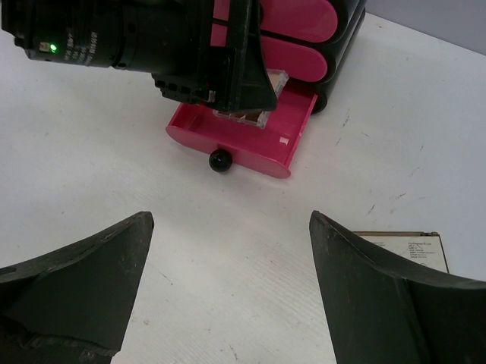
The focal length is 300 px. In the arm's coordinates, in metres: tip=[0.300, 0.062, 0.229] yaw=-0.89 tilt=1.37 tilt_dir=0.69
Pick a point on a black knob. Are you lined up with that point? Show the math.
Black knob: pixel (220, 158)
Going straight down, the gripper lands at: (249, 287)
Gap right in the picture ≈ -0.033 m
Gap up in the picture ≈ 0.149 m
Picture right, in the arm's axes = (cos(yaw), sin(yaw)) = (cos(-0.89), sin(-0.89)) = (0.629, -0.777)
Picture up, in the arm's axes = (-sin(yaw), cos(yaw)) = (0.777, 0.629)
Move = gap right × picture right + gap up × picture up = -0.033 × (0.629, -0.777) + 0.149 × (0.777, 0.629) = (0.095, 0.119) m
Goal = tip + move = (0.300, 0.062) + (0.095, 0.119) = (0.395, 0.181) m
Distance to move = √(0.095² + 0.119²) = 0.152 m
Lined up (within 0.02 m)? 0.152 ≥ 0.02, so no
